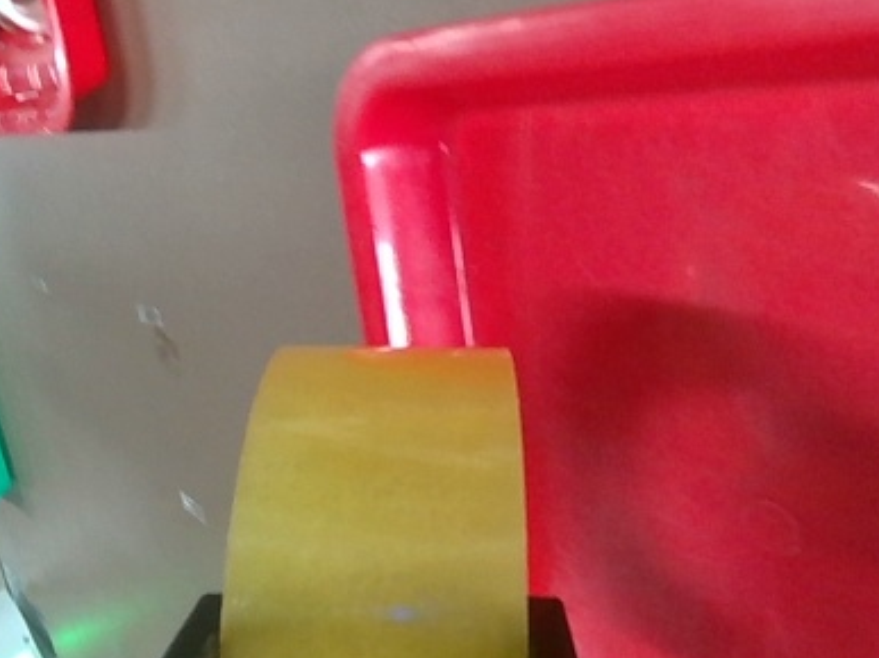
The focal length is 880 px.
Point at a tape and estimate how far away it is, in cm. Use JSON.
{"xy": [375, 634], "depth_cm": 13.2}
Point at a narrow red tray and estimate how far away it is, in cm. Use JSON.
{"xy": [805, 237], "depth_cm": 20.3}
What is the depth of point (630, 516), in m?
0.27
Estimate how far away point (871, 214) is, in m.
0.19
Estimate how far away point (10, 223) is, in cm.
69.6
